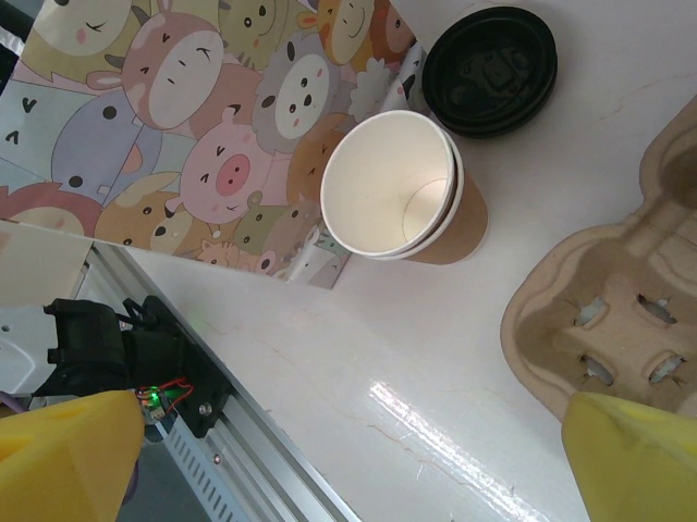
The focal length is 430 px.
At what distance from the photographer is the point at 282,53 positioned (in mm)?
229

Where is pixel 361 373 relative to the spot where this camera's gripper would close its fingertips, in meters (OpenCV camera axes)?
(0.011, 0.059, 0.258)

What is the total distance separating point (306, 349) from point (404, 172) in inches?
7.22

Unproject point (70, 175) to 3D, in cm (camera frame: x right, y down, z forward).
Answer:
(-12.3, -3.8, 18.9)

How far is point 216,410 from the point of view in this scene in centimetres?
43.5

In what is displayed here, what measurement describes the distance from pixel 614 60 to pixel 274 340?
351mm

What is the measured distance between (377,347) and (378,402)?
0.142 feet

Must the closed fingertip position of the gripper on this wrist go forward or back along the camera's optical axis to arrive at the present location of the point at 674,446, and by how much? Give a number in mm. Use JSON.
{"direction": "back", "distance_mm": 27}

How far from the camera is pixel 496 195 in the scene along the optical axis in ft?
1.027

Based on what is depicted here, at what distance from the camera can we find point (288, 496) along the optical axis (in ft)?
1.221

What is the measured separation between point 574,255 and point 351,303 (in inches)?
7.41

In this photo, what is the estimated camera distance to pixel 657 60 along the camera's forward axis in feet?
0.879

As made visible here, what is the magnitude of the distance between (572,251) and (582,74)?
144 millimetres

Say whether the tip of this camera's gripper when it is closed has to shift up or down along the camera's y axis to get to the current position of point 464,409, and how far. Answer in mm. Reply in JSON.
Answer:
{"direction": "down", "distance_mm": 70}

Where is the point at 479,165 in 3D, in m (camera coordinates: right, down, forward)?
(0.101, -0.072, 0.324)

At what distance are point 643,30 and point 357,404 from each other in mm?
331

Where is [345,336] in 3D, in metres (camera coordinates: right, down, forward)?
(-0.001, 0.065, 0.367)

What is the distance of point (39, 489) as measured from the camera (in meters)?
0.066

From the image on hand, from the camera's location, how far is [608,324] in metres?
0.249

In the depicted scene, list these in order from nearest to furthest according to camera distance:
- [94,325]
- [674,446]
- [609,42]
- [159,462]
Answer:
[674,446]
[609,42]
[94,325]
[159,462]

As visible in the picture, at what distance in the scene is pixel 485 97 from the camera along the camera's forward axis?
309 mm

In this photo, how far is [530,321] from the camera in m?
0.242

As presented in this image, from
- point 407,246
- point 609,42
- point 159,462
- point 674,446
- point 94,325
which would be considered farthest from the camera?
point 159,462

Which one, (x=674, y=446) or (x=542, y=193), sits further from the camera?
(x=542, y=193)

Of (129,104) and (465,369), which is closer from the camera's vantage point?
(129,104)

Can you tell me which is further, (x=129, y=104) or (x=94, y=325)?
(x=94, y=325)

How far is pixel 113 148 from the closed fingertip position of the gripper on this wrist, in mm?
169
